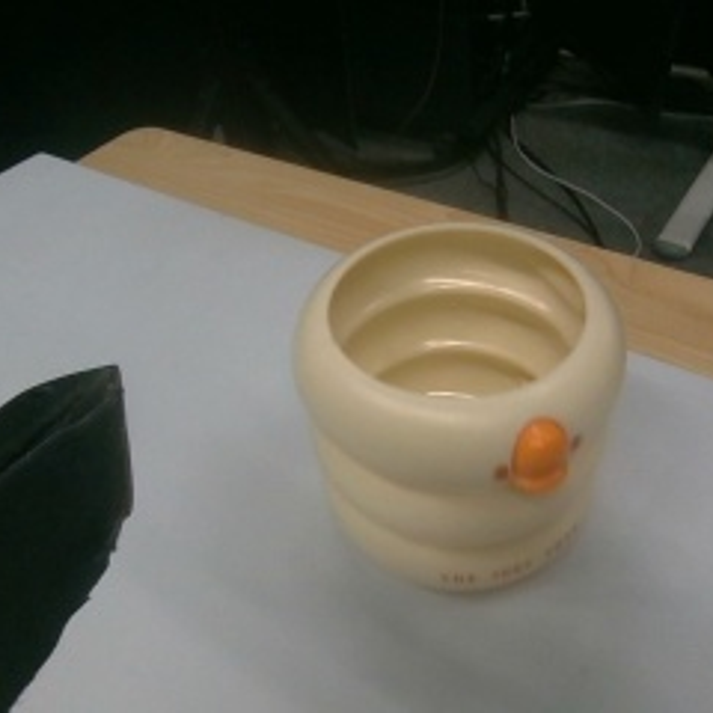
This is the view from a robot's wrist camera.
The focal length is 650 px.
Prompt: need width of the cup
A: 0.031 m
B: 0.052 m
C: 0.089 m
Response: C

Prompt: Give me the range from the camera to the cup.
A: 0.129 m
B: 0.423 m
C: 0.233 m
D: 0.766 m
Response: C

